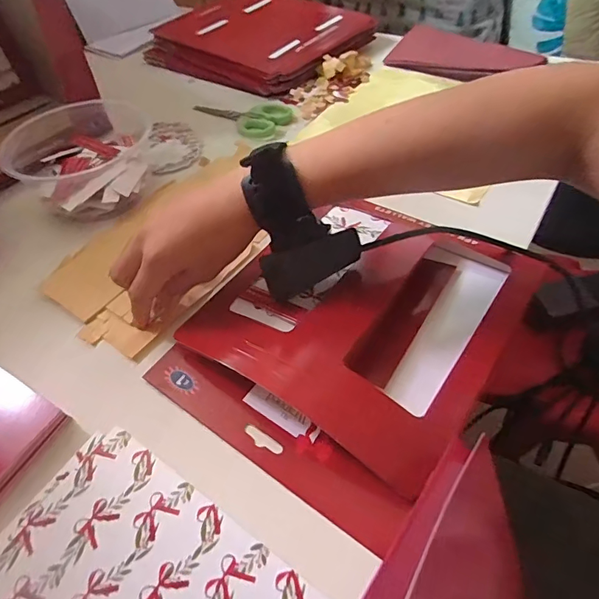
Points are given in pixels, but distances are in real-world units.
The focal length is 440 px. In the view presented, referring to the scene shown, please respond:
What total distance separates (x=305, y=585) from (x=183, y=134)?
465 mm

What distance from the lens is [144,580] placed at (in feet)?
0.698

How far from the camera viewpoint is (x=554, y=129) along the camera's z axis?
0.736 ft

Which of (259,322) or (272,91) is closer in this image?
(259,322)

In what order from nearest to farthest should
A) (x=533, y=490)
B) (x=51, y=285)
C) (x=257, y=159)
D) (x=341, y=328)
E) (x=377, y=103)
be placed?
(x=257, y=159) → (x=341, y=328) → (x=51, y=285) → (x=533, y=490) → (x=377, y=103)

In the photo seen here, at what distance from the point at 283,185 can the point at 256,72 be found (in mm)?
355

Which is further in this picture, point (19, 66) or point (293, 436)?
point (19, 66)

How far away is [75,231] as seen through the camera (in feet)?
1.328

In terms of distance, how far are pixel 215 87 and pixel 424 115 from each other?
432 millimetres

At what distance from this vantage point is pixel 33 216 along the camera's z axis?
0.423 m

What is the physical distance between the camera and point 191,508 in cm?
23.2

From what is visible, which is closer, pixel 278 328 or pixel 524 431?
pixel 278 328

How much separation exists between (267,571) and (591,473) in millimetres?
533

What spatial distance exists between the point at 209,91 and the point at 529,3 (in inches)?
40.89

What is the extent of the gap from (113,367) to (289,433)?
0.139m

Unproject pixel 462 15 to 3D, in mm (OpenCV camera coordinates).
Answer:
(441, -769, 1189)

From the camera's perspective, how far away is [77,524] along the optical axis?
23.2cm

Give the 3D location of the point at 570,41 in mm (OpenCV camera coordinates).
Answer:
(718, -684, 1163)

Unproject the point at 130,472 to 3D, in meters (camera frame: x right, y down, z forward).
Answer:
(-0.095, 0.097, 0.247)

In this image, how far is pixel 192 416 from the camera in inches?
11.28

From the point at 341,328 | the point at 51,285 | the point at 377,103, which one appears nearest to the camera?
the point at 341,328

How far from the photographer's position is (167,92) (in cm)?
61.1

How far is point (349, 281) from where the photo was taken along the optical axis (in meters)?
0.329
